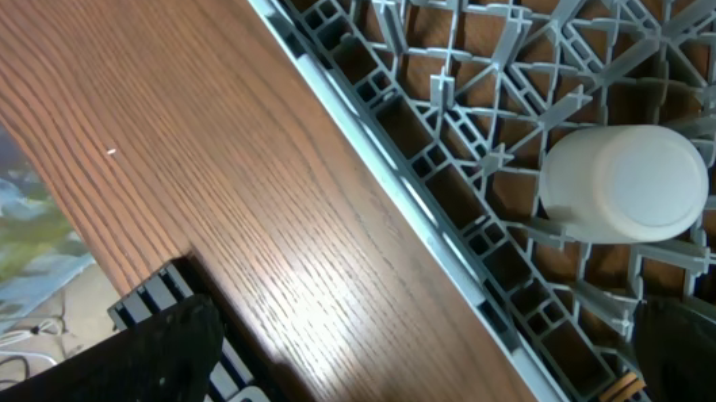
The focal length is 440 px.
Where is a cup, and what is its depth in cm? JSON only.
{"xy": [623, 183], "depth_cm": 21.2}
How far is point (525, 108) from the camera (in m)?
0.311
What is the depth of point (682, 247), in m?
0.244
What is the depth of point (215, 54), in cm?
34.2
